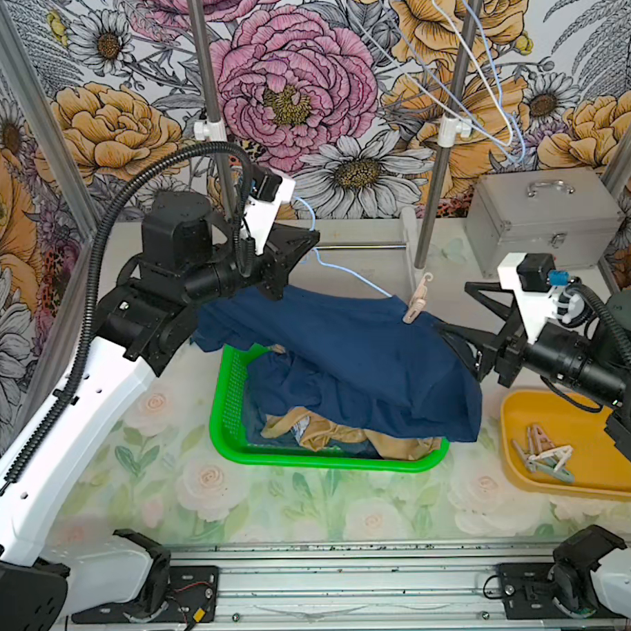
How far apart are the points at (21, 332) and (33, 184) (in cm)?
28.9
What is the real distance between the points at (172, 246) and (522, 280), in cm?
34.3
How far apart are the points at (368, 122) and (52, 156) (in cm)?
65.5
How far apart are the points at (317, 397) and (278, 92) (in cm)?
58.8
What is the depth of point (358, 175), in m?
1.176
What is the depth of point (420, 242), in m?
1.032
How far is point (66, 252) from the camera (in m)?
1.170
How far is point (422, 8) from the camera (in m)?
0.904
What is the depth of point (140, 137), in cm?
109.6
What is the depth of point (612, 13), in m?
0.912
